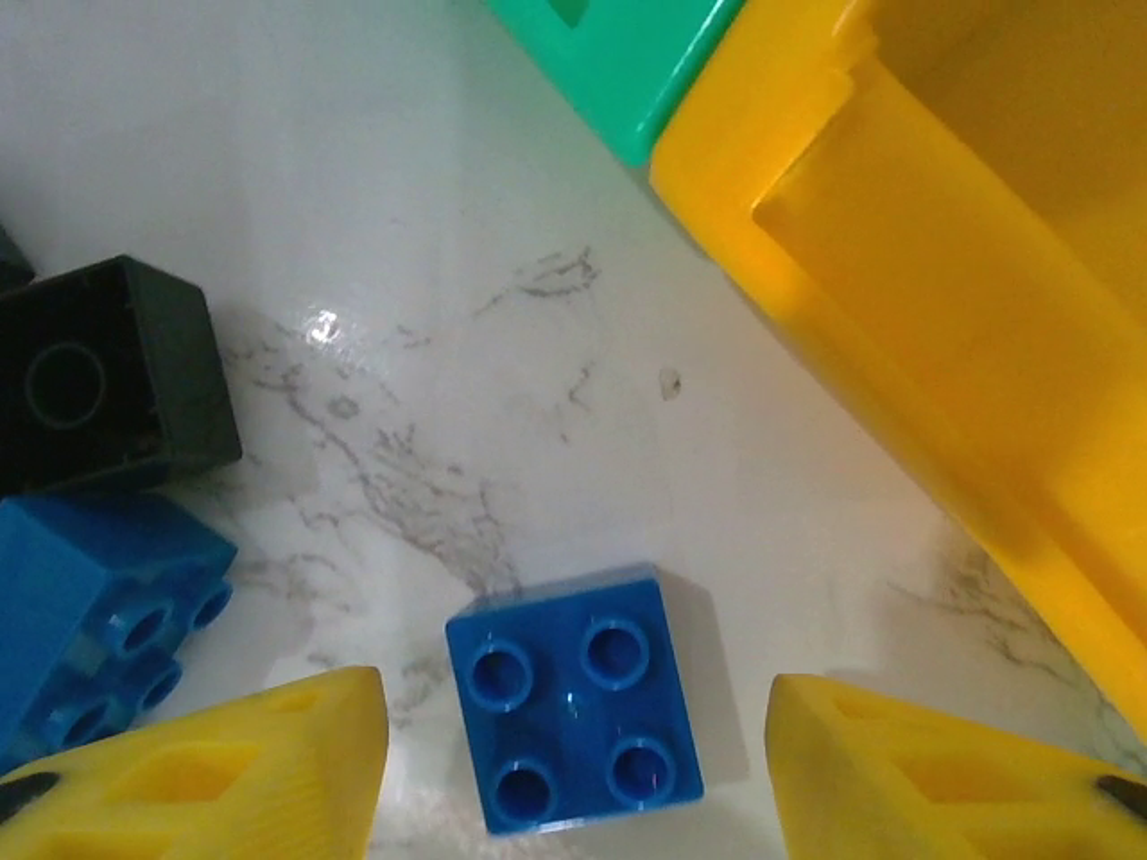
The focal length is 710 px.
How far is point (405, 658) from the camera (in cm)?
12.1
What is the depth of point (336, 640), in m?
0.12
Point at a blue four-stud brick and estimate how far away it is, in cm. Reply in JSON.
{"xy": [574, 717], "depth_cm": 9.7}
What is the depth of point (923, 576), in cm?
11.4
